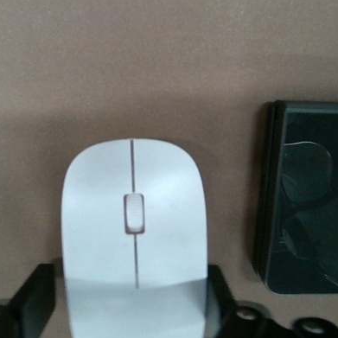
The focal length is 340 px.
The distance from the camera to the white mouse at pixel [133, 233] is 13 centimetres.
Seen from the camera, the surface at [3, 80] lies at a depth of 13 centimetres.
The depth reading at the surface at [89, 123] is 14 centimetres.
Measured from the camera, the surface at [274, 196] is 14 centimetres away.
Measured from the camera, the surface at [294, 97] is 14 centimetres away.
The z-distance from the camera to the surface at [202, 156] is 14 centimetres.
